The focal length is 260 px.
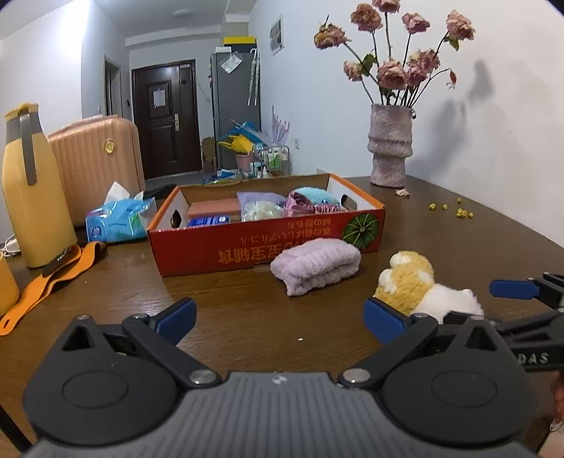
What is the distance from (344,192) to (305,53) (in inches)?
61.08

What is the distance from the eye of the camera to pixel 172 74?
3710 mm

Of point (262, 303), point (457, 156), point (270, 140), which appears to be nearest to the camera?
point (262, 303)

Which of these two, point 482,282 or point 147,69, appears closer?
point 482,282

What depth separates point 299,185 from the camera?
1.781ft

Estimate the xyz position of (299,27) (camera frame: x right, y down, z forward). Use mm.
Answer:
(137, -1501, 1464)

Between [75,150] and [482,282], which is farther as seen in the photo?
[75,150]

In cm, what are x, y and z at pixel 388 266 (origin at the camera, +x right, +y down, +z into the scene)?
(15.1, 4.4, 34.6)

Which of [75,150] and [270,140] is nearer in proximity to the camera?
[75,150]

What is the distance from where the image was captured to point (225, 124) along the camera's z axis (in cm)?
284.8

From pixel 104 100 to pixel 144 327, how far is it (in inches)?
145.82

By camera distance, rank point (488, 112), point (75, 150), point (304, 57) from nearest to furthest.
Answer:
point (75, 150) < point (488, 112) < point (304, 57)

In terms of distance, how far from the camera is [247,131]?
2538 mm

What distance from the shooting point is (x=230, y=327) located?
0.254 m

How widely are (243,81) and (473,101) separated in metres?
2.746

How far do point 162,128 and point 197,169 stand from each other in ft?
3.391

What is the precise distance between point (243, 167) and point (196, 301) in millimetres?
2637

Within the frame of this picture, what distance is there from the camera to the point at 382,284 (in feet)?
0.786

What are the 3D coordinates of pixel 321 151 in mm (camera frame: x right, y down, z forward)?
(257, -531, 1606)

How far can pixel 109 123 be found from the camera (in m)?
0.438

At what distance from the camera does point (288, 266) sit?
299 millimetres

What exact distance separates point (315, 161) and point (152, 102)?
3.735m

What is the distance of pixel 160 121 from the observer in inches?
157.29
